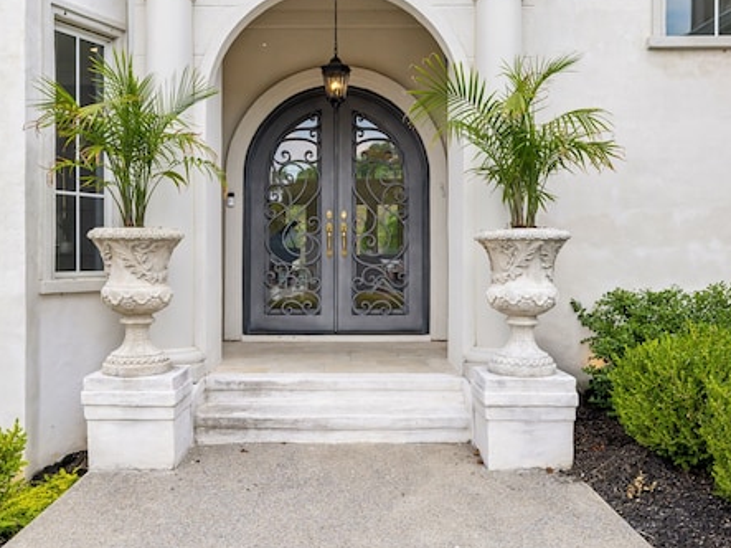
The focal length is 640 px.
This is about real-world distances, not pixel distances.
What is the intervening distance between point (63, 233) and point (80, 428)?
57.8 inches

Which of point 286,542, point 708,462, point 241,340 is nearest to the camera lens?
point 286,542

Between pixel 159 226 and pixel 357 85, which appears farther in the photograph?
pixel 357 85

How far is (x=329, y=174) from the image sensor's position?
6.50 meters

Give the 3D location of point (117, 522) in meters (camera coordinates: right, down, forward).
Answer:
(-1.24, 1.24, 3.20)

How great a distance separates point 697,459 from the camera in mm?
3682

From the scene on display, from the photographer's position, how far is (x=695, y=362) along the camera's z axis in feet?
12.0

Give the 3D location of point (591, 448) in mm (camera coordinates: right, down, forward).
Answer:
(1484, 1142, 4342)

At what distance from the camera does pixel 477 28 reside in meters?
4.65

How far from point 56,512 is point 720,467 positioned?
3.31 meters

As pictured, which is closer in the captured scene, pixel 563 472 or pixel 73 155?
pixel 563 472

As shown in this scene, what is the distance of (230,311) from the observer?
6.41m

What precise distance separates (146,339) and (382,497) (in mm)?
1806

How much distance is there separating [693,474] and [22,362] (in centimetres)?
427

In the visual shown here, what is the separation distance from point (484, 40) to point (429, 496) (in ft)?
10.2

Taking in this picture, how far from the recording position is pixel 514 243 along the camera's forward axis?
4.05 m

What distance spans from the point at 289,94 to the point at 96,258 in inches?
102

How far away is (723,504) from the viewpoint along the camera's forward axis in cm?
343

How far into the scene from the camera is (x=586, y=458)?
419 centimetres

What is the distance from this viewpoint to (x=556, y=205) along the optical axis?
514 cm

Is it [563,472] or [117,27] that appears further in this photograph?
[117,27]

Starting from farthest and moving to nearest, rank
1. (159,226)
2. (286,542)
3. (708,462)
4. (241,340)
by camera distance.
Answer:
(241,340), (159,226), (708,462), (286,542)

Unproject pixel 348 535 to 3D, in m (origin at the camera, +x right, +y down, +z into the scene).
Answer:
(-0.08, 1.24, 3.09)
